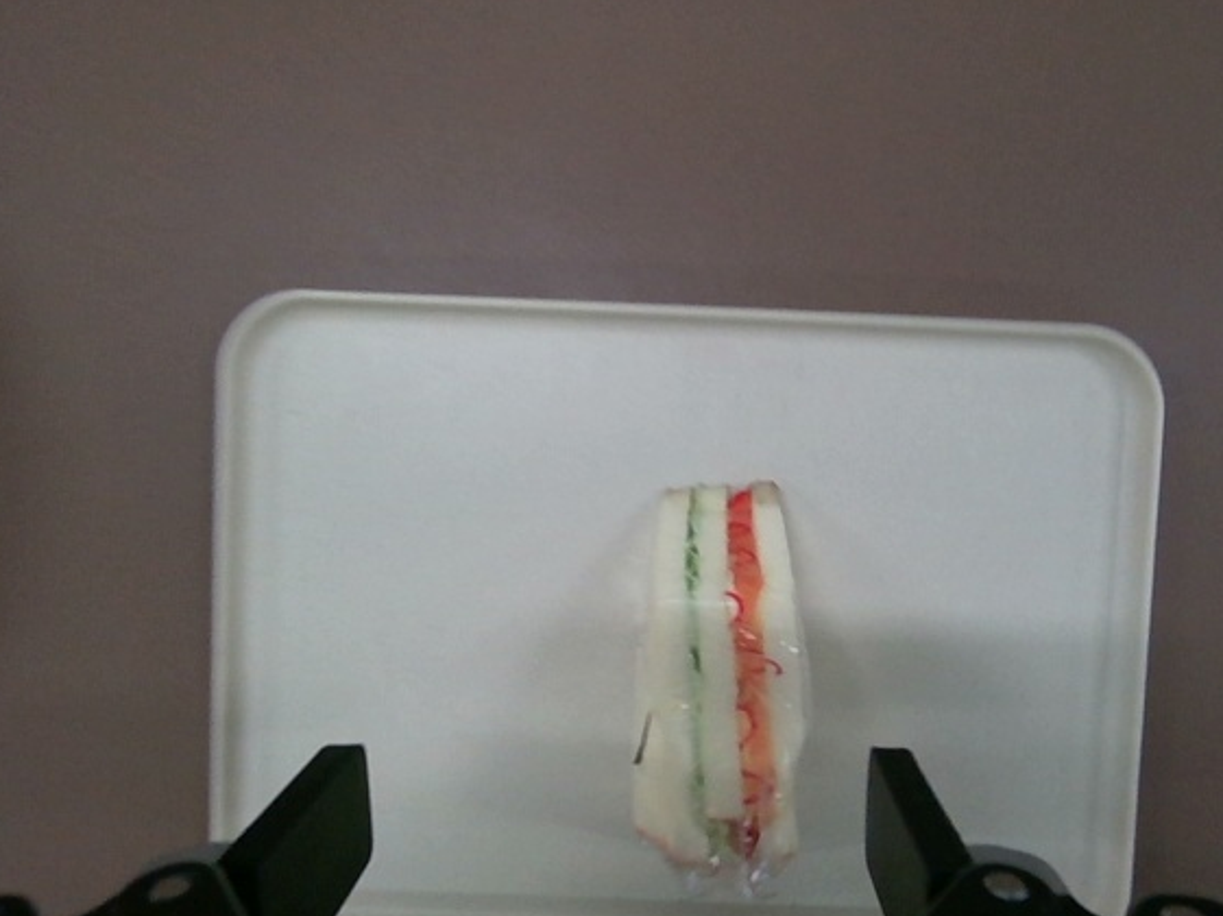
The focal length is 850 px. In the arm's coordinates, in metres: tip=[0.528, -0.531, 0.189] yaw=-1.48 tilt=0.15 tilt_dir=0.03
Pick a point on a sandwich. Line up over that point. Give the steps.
Sandwich: at (724, 675)
Going straight down, the gripper lands at: (649, 630)
Gap right in the picture ≈ 0.025 m
Gap up in the picture ≈ -0.012 m
Picture right, in the arm's axes = (cos(yaw), sin(yaw)) = (cos(-1.48), sin(-1.48)) = (0.091, -0.996)
Picture up, in the arm's axes = (-sin(yaw), cos(yaw)) = (0.996, 0.091)
Move = gap right × picture right + gap up × picture up = 0.025 × (0.091, -0.996) + (-0.012) × (0.996, 0.091) = (-0.010, -0.026) m
Target = tip + move = (0.528, -0.531) + (-0.010, -0.026) = (0.518, -0.557) m
Distance to move = √((-0.010)² + (-0.026)²) = 0.028 m
Lined up before the move (within 0.02 m)? 0.028 ≥ 0.02, so no
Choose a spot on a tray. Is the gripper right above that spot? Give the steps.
Tray: at (421, 500)
Going straight down, the gripper lands at: (649, 630)
Gap right in the picture ≈ -0.094 m
Gap up in the picture ≈ 0.047 m
Picture right, in the arm's axes = (cos(yaw), sin(yaw)) = (cos(-1.48), sin(-1.48)) = (0.091, -0.996)
Picture up, in the arm's axes = (-sin(yaw), cos(yaw)) = (0.996, 0.091)
Move = gap right × picture right + gap up × picture up = -0.094 × (0.091, -0.996) + 0.047 × (0.996, 0.091) = (0.038, 0.098) m
Target = tip + move = (0.528, -0.531) + (0.038, 0.098) = (0.566, -0.433) m
Distance to move = √(0.038² + 0.098²) = 0.105 m
Lined up (within 0.02 m)? 0.105 ≥ 0.02, so no
